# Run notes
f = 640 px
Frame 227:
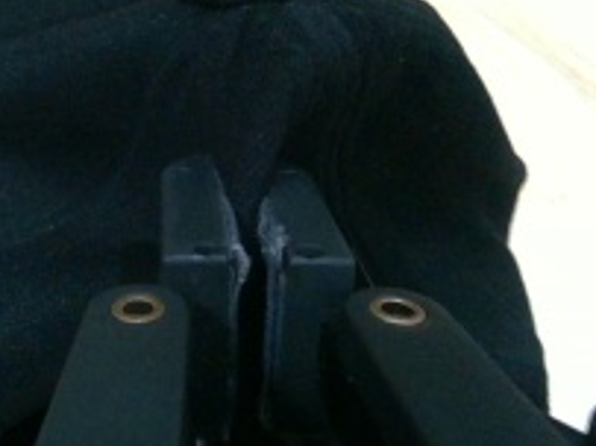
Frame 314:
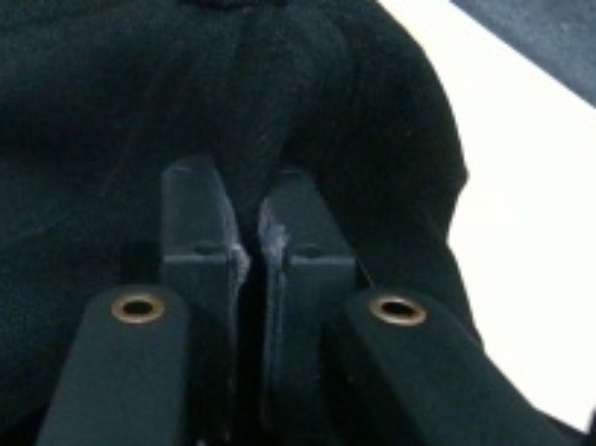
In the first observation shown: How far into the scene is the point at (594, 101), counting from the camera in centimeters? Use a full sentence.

The point at (594, 101) has a depth from the camera of 32.6 cm.

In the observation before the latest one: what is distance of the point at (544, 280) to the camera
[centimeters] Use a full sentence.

The distance between the lens and the point at (544, 280) is 29.3 cm.

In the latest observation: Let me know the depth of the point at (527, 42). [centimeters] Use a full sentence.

The estimated depth of the point at (527, 42) from the camera is 131.2 cm.

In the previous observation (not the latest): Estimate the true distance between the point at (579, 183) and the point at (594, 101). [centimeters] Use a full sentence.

The real-world distance between the point at (579, 183) and the point at (594, 101) is approximately 4.4 cm.

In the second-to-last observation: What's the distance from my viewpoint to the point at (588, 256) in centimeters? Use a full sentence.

The camera sees the point at (588, 256) at a depth of 30.2 cm.

